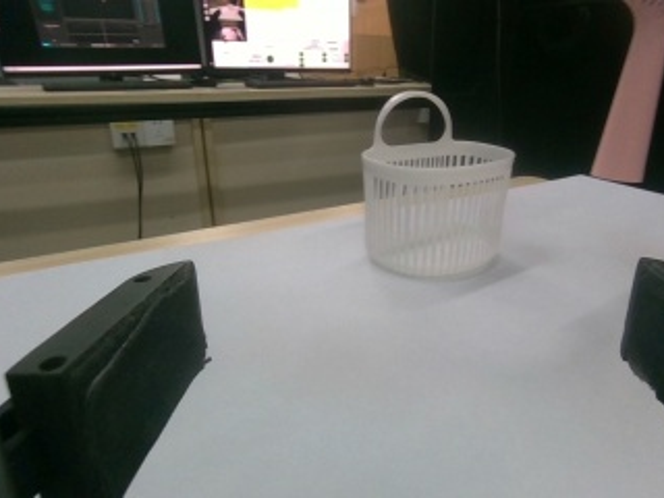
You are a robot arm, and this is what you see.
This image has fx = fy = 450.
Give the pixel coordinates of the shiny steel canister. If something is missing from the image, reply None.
None
